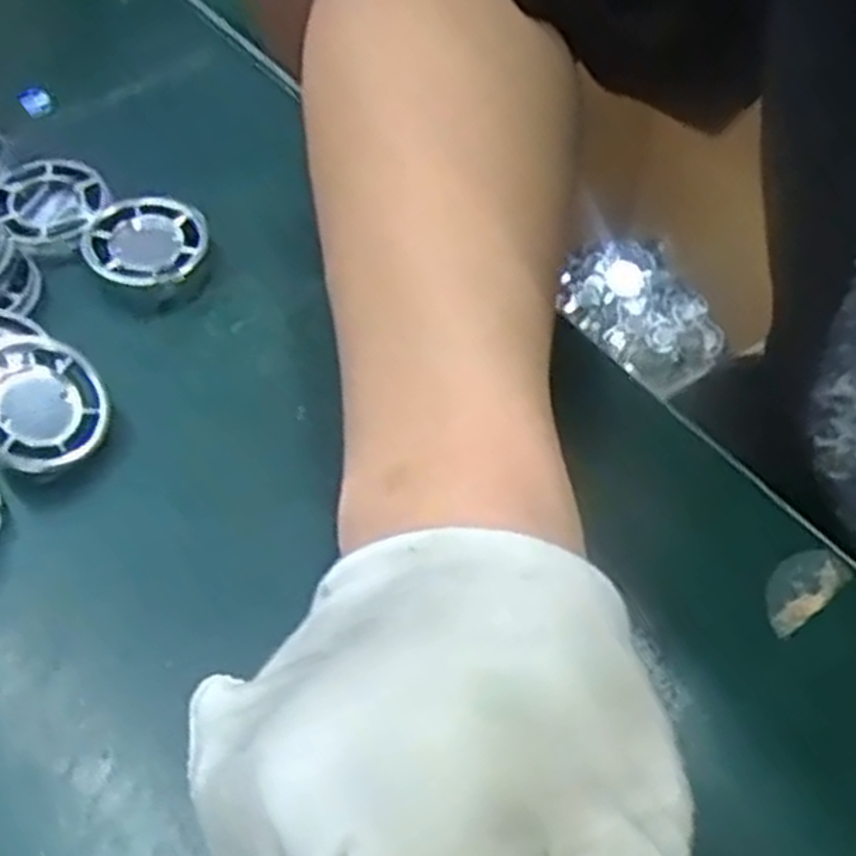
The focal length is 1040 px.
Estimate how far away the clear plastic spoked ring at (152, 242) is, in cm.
33.6
